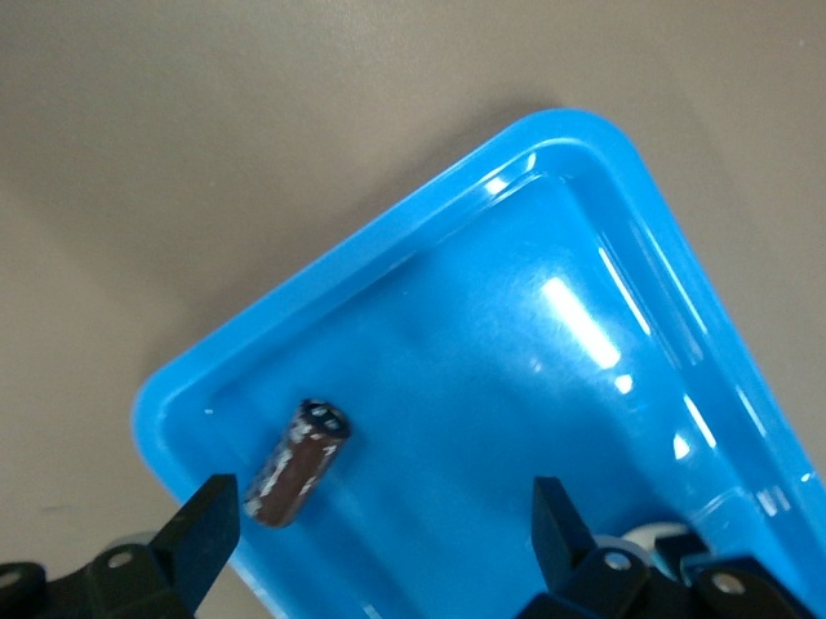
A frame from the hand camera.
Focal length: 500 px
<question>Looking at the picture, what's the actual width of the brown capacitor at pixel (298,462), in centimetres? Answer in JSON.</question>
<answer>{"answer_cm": 3}</answer>
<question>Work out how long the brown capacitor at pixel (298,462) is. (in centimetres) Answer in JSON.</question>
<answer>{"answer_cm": 7}</answer>
